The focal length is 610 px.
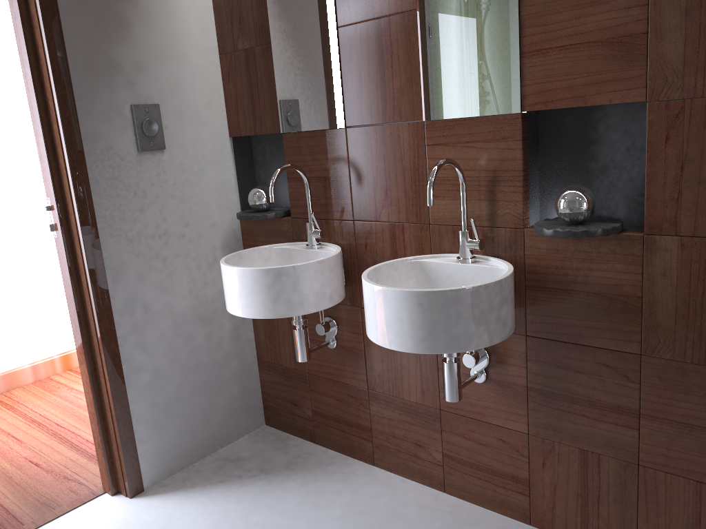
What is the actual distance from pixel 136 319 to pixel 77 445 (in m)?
0.88

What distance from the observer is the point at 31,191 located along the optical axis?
3.41 m

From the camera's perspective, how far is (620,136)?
161 cm

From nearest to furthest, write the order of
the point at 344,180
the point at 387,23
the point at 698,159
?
1. the point at 698,159
2. the point at 387,23
3. the point at 344,180

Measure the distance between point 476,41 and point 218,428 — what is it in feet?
5.91

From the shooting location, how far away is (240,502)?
2.18 meters

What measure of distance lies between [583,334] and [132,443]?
63.9 inches

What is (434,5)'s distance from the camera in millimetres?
1742

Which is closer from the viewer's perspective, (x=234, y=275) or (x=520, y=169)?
(x=520, y=169)

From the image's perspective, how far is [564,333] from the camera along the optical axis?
171 centimetres

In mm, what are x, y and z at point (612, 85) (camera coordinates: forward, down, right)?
(1486, -436, 631)

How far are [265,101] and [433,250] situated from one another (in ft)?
2.90

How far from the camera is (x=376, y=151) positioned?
2.00 m

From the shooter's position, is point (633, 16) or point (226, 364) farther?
point (226, 364)

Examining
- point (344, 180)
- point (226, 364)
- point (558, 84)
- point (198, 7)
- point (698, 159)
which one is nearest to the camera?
point (698, 159)

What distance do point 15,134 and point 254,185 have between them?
5.38 feet

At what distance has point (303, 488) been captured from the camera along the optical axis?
7.33 feet

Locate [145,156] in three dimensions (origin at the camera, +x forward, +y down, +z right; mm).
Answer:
(2196, -390, -747)

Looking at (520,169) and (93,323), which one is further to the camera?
(93,323)

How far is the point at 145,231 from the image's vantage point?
7.28ft

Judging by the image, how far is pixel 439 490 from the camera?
7.04 feet

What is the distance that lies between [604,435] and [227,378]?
1.50 meters

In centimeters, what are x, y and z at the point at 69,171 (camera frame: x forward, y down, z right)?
(200, -30, -93)
